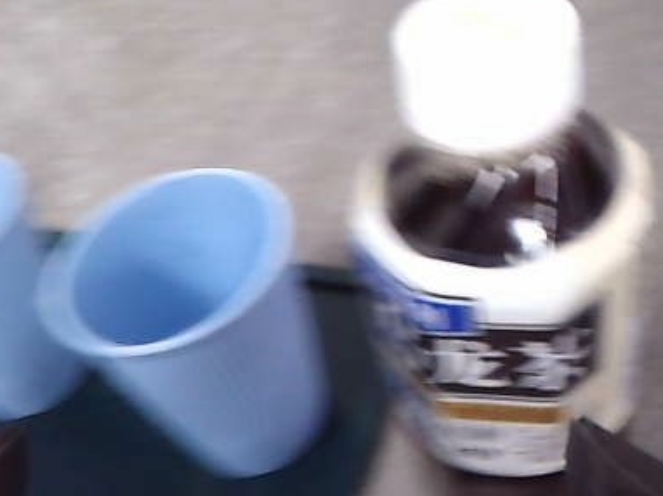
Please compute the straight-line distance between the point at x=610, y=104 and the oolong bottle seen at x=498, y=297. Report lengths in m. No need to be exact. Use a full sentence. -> The real-world distance between the point at x=610, y=104 and the oolong bottle seen at x=498, y=297 is approximately 0.29 meters.
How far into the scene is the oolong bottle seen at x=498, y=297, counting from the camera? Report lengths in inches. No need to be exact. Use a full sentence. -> The oolong bottle seen at x=498, y=297 has a depth from the camera of 6 inches.
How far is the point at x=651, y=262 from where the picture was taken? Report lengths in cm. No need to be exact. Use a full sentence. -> Measured from the camera, the point at x=651, y=262 is 34 centimeters away.
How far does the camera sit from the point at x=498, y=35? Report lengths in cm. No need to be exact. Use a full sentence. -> In camera coordinates, the point at x=498, y=35 has a depth of 14 centimeters.
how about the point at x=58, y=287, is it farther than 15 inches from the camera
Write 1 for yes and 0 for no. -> 0
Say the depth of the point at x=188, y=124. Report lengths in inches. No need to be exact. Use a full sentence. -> Relative to the camera, the point at x=188, y=124 sits at a depth of 19 inches.
